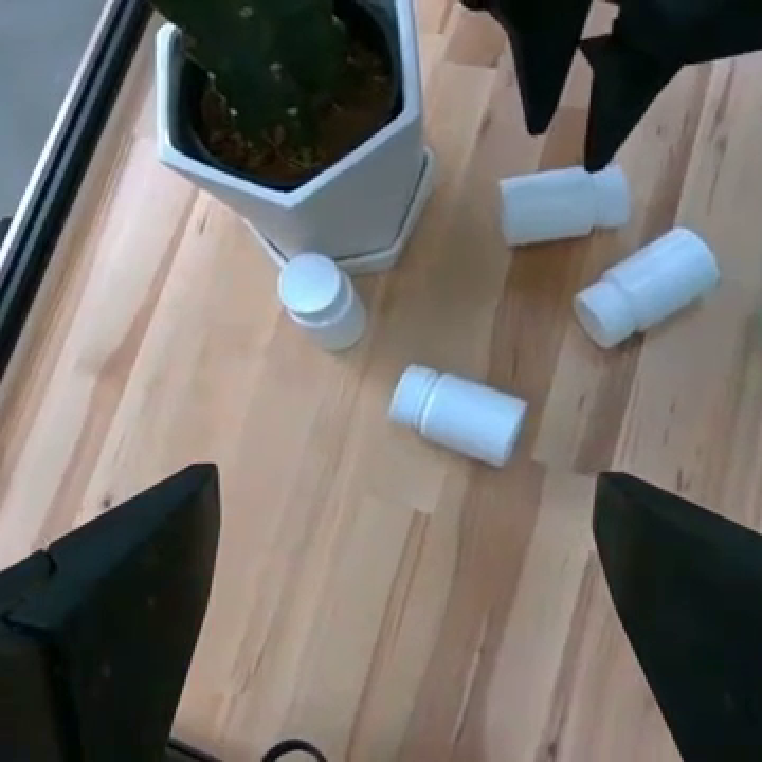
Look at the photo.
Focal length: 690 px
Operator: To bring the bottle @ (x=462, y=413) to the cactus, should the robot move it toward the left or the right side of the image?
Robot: Left.
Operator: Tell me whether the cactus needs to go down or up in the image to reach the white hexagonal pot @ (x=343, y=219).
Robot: Down.
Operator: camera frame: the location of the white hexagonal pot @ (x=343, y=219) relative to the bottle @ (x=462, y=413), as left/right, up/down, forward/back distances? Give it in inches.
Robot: Left: 2.5 in, up: 4.1 in, back: 0.6 in.
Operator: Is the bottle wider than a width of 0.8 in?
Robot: Yes.
